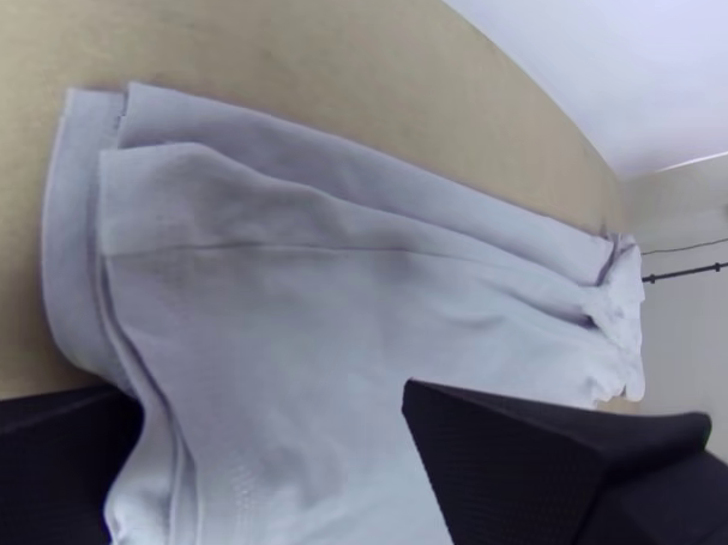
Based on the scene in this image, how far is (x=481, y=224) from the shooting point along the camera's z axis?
225mm

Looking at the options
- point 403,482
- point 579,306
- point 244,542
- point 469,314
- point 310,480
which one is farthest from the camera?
point 579,306

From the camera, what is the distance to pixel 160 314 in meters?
0.099

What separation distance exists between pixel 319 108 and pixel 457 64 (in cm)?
16.2

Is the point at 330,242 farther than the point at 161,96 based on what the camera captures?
Yes

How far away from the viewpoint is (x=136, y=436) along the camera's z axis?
0.086 metres

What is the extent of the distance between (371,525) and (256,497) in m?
0.062

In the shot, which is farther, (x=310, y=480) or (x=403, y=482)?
(x=403, y=482)

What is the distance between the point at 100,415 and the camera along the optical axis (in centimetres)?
6.8

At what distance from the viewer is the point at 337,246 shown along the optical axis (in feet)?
0.479

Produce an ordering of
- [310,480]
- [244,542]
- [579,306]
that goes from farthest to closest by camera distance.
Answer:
[579,306]
[310,480]
[244,542]

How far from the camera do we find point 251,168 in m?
0.125

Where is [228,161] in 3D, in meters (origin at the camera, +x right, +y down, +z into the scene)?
(-0.040, -0.034, 0.117)

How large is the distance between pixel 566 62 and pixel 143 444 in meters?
0.581

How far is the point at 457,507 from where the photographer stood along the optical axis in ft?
0.261

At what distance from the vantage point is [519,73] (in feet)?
1.263

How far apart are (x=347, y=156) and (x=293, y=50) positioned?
2.19 inches

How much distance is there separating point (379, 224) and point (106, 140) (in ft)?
0.334

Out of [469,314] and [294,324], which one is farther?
[469,314]

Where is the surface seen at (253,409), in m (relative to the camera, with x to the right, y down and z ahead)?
(-0.032, 0.041, 0.117)

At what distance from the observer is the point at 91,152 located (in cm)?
9.7

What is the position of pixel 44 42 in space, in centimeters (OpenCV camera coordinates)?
(-9.7, -7.7, 8.8)
